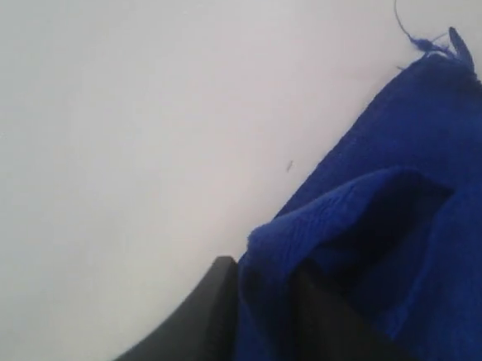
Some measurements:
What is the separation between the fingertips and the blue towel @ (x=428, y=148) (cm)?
9.6cm
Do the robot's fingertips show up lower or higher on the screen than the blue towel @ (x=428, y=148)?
lower
